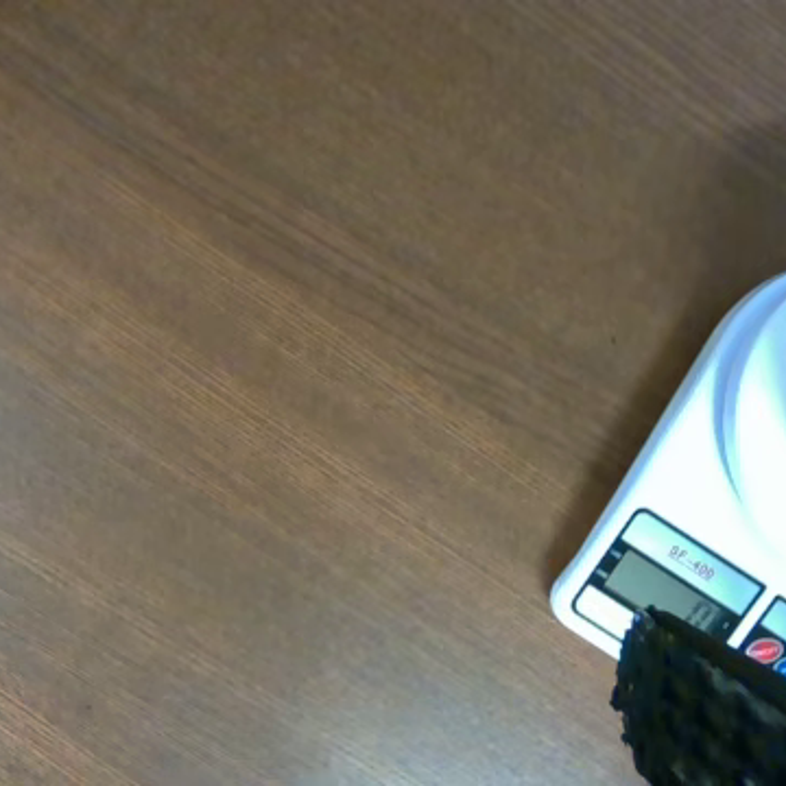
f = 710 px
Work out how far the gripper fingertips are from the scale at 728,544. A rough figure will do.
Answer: about 28 centimeters
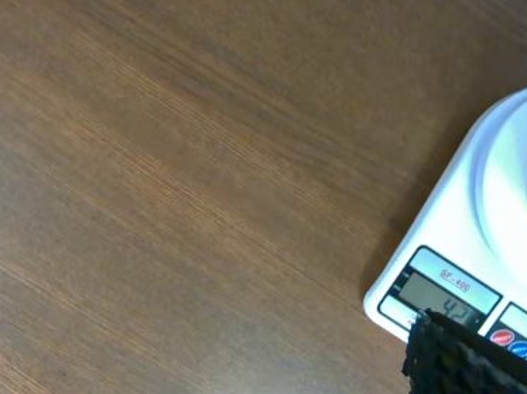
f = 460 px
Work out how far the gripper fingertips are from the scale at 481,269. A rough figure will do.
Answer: about 28 centimeters
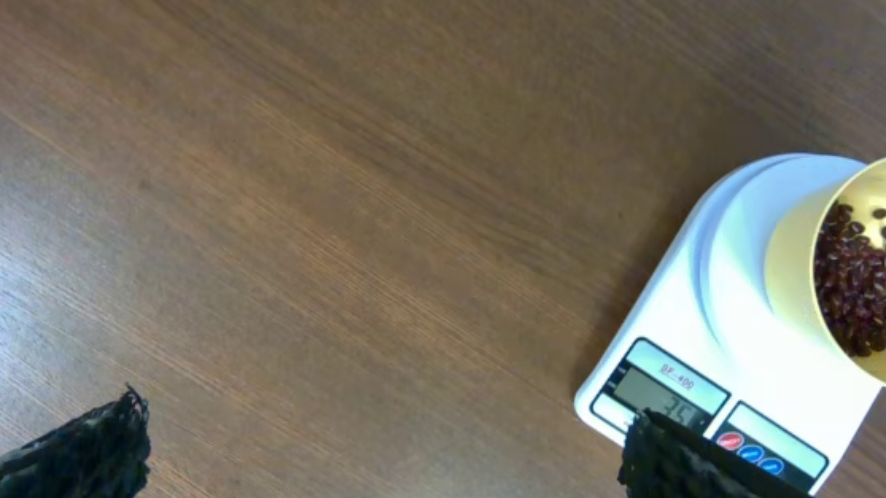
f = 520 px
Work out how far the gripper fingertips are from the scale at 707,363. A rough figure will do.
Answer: about 29 centimeters
